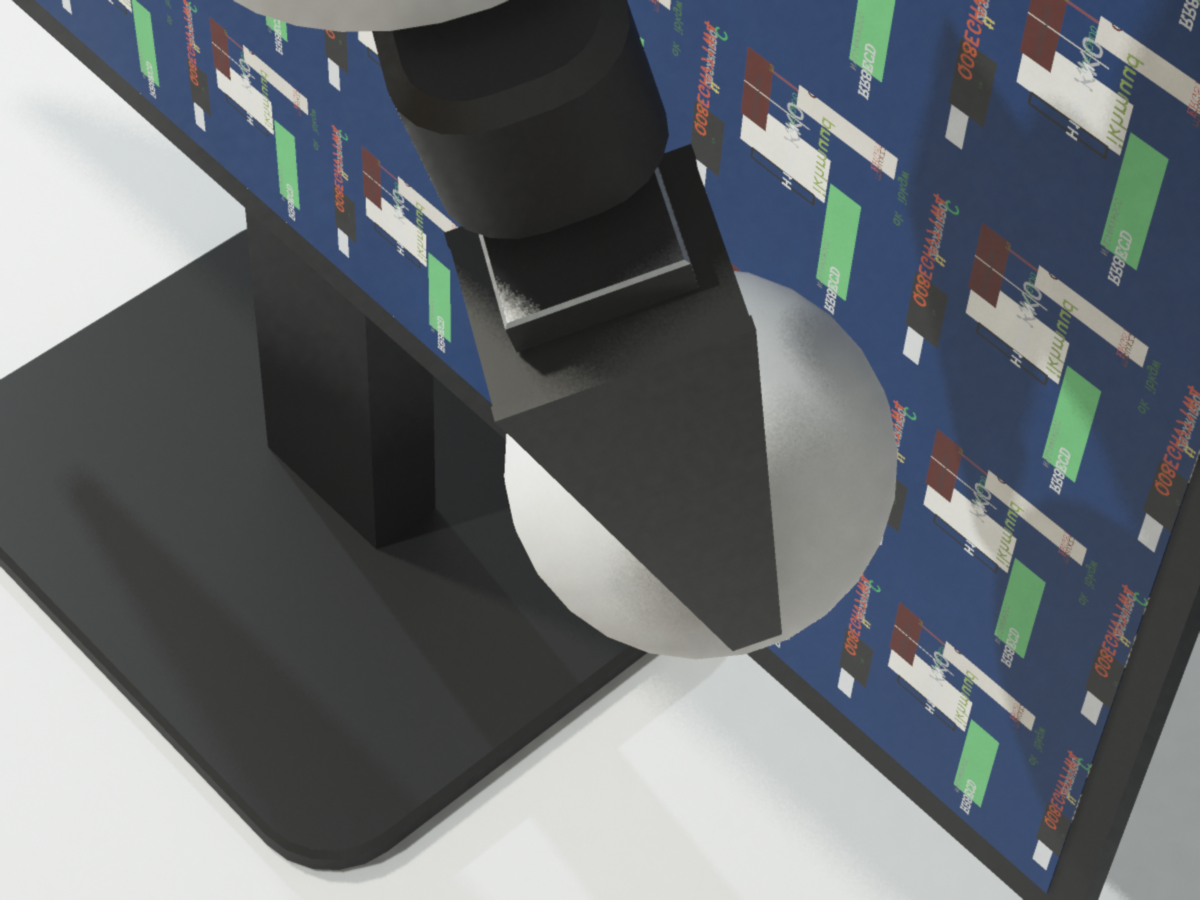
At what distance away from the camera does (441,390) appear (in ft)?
2.97

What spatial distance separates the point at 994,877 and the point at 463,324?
24.6cm

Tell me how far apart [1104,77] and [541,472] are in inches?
4.72

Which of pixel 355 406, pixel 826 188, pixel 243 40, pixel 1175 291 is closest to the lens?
pixel 1175 291

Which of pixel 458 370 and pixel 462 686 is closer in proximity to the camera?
pixel 458 370

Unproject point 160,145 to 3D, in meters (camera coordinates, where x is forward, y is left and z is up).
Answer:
(0.984, 0.160, 0.111)

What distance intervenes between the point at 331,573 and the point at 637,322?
53.8cm

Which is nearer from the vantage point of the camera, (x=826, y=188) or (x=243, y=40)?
(x=826, y=188)

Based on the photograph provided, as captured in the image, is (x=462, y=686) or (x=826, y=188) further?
(x=462, y=686)

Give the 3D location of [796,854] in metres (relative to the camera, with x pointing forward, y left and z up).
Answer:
(0.814, -0.059, -0.121)

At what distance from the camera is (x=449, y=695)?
83.2 centimetres

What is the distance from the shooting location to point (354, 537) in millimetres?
868

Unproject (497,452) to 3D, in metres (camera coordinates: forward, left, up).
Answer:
(0.891, 0.034, -0.001)

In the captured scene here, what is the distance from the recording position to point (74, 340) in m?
0.91

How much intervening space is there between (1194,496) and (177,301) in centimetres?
49.1

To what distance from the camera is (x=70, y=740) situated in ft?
2.72

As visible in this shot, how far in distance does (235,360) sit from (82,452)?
62 millimetres

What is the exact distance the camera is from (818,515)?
436 millimetres

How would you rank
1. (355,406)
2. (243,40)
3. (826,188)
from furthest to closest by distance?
(355,406), (243,40), (826,188)

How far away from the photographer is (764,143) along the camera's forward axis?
0.56m

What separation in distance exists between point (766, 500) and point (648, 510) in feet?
0.06

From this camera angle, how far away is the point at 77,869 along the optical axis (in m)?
0.80

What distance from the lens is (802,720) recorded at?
33.20 inches
